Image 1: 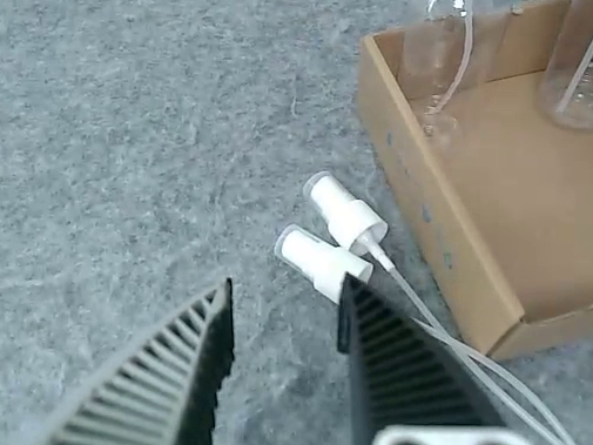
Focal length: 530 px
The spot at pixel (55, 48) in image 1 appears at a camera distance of 36.1cm.
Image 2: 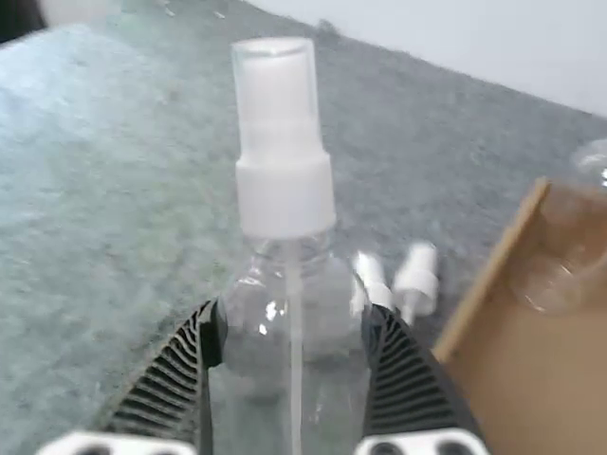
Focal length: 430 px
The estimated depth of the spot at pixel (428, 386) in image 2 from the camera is 9.1cm.
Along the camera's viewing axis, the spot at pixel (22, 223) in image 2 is 29.8cm out.
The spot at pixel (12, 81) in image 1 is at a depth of 34.8cm.
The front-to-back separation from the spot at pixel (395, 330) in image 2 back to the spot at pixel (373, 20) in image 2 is 42.2cm.
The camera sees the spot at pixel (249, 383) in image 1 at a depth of 22.9cm.
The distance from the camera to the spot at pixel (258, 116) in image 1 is 31.2cm.
